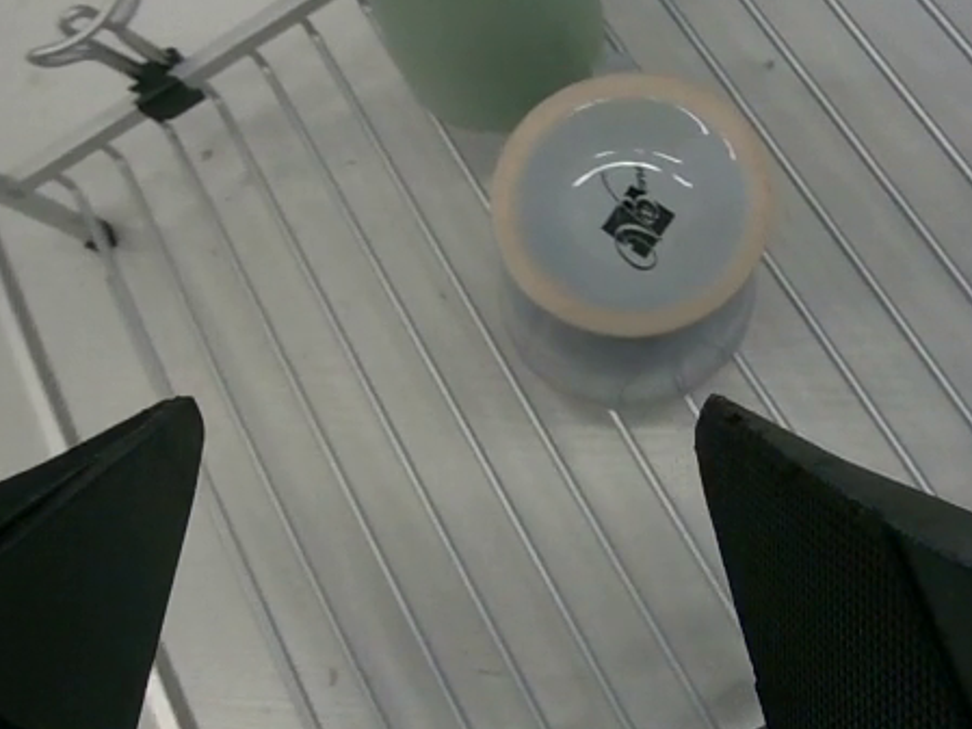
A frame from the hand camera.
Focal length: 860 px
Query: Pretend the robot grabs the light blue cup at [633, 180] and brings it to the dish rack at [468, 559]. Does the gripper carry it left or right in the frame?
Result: left
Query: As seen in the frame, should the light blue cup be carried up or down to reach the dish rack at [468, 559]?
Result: down
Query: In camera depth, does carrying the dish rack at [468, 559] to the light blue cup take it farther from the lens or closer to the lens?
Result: closer
